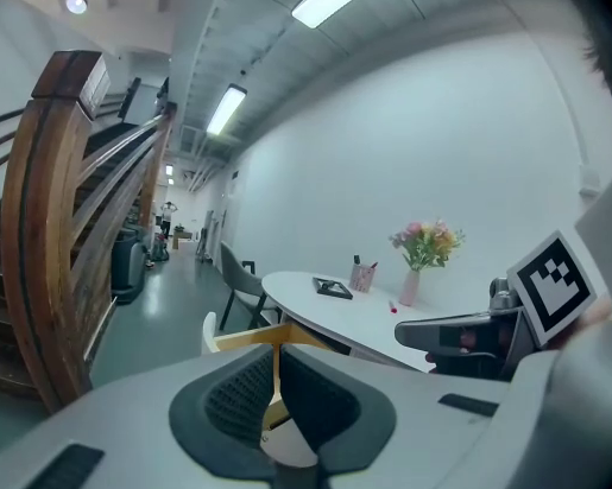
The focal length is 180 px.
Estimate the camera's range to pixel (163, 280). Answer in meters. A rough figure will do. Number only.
1.96

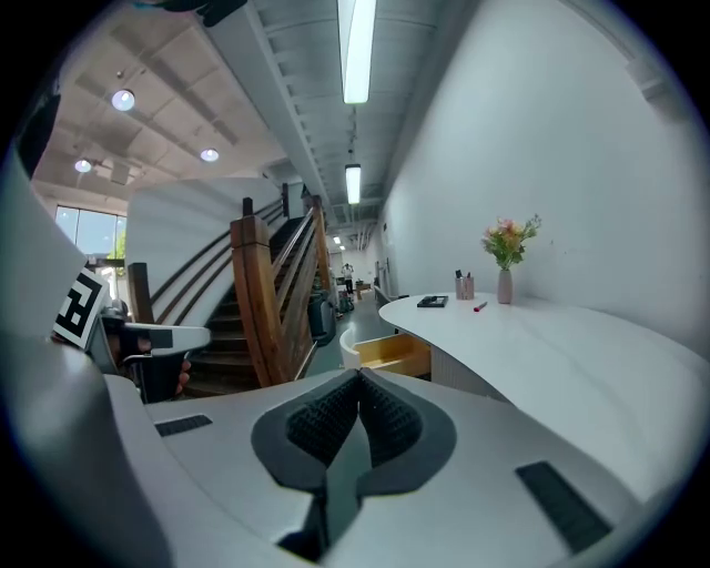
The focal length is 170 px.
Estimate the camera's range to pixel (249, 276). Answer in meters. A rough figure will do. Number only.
0.78

